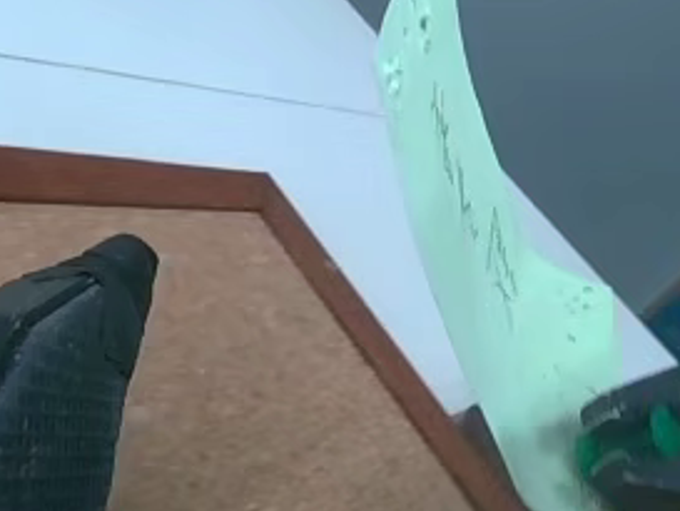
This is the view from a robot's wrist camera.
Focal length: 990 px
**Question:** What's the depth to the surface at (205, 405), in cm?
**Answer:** 23.9 cm.

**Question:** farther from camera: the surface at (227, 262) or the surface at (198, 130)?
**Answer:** The surface at (198, 130).

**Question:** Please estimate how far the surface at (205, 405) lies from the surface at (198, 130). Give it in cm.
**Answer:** 16.8 cm.

